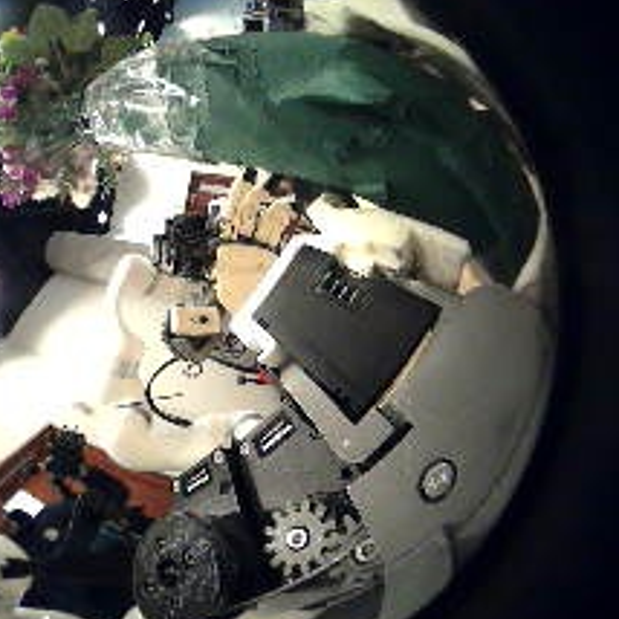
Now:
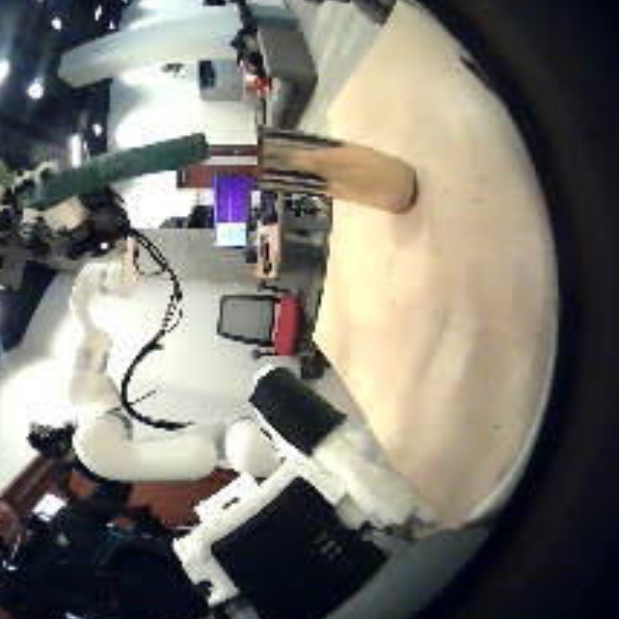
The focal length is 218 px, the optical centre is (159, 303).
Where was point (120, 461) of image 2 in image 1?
[144, 448]
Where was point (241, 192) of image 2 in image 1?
hidden
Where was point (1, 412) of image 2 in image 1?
out of view
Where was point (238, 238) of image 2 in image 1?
hidden
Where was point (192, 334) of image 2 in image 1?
hidden
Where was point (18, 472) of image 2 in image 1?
out of view
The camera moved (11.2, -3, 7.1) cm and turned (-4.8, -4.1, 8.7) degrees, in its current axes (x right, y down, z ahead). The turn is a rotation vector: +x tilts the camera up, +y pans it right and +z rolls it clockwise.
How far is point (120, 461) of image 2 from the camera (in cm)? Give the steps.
Same point in image 1: (144, 448)
Lens distortion: too large to triangulate
Estimated depth ~ 33.8 cm
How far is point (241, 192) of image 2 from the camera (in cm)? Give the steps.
Same point in image 1: hidden, so can't triangulate
Estimated depth ~ 181.8 cm
